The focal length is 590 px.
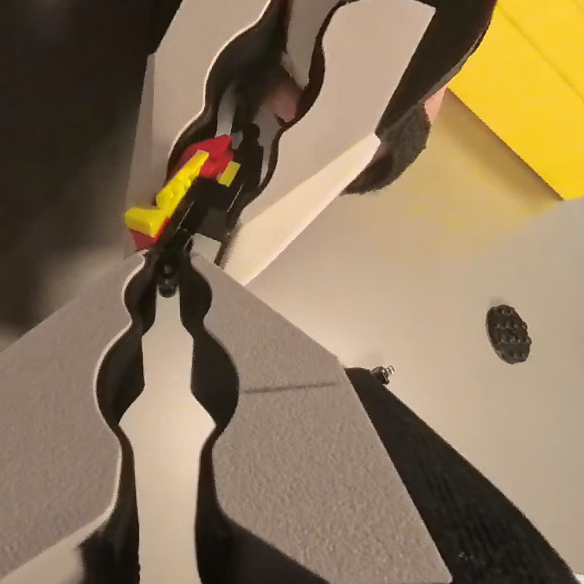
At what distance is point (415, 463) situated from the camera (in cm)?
8.3

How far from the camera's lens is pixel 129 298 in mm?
112

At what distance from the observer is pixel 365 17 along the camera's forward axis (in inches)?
6.86

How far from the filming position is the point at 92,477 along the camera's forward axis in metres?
0.072

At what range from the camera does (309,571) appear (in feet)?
0.217

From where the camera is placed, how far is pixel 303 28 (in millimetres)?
204

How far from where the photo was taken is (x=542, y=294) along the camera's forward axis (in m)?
0.390
